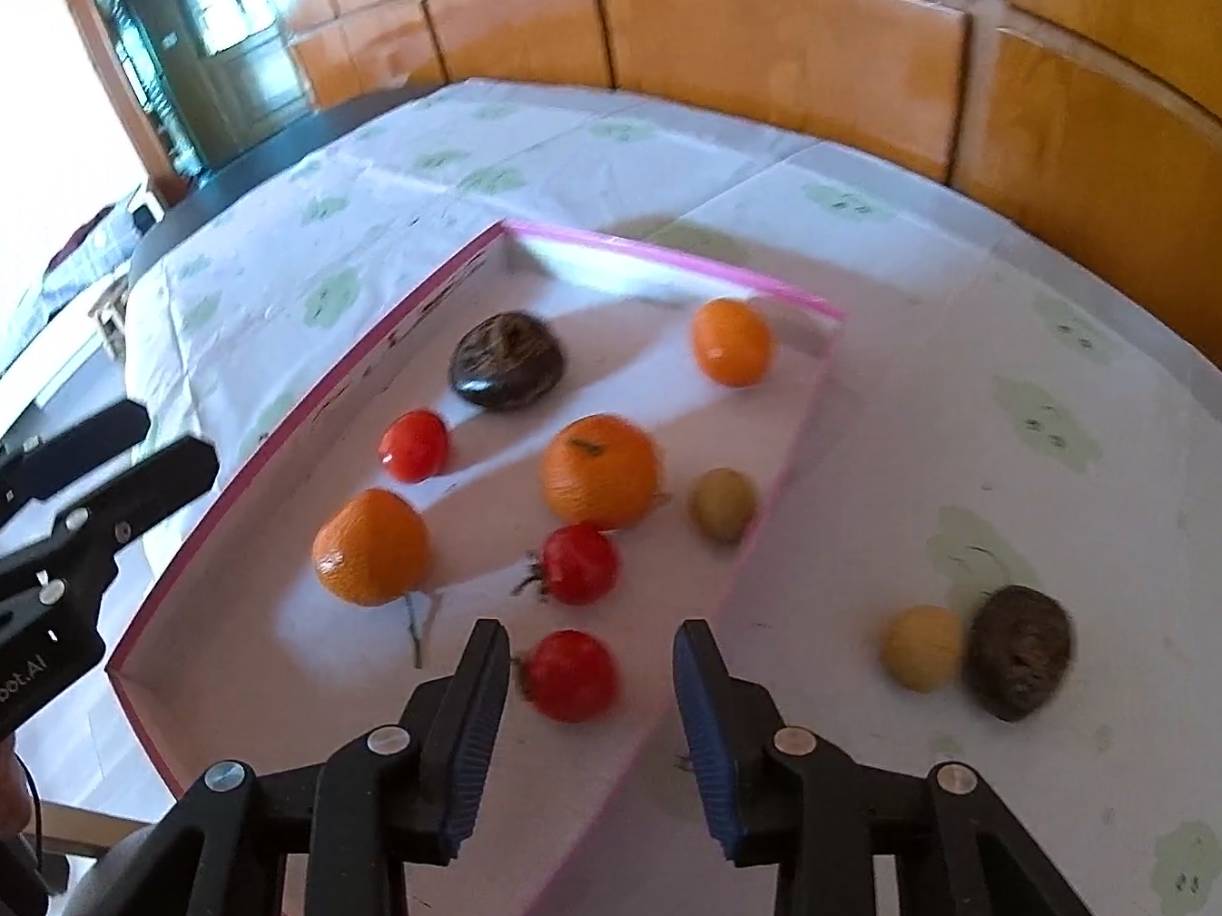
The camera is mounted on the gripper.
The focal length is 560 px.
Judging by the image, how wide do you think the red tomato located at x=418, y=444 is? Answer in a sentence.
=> The span of the red tomato located at x=418, y=444 from edge to edge is 2.9 cm.
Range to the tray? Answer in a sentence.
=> The distance between the lens and the tray is 18.6 cm.
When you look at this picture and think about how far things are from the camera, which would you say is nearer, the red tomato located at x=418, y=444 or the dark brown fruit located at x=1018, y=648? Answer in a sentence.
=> For the red tomato located at x=418, y=444 versus the dark brown fruit located at x=1018, y=648, closer to the camera is the dark brown fruit.
